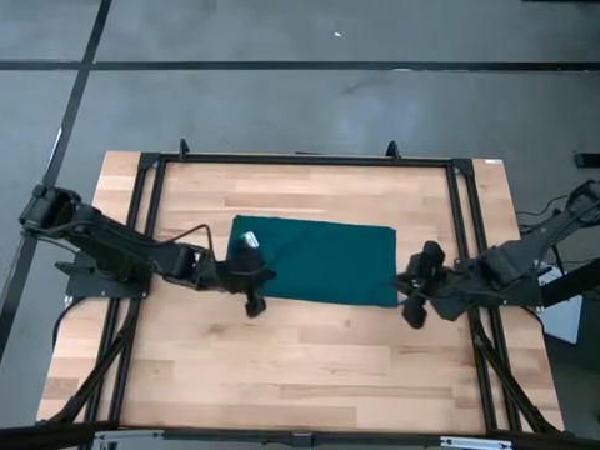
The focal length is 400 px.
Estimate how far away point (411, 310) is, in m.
0.78
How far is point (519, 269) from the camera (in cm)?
69.0
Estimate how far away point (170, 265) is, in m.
0.75
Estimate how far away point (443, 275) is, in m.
0.79
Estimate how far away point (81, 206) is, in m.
0.69
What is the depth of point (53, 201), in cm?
69.5
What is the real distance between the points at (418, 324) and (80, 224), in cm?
64.9
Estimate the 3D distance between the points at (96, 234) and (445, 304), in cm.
61.9
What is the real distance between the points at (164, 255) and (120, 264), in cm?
20.5
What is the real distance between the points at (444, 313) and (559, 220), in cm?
26.0
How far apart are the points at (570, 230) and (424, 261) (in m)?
0.25
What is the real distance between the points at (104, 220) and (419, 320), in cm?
62.0
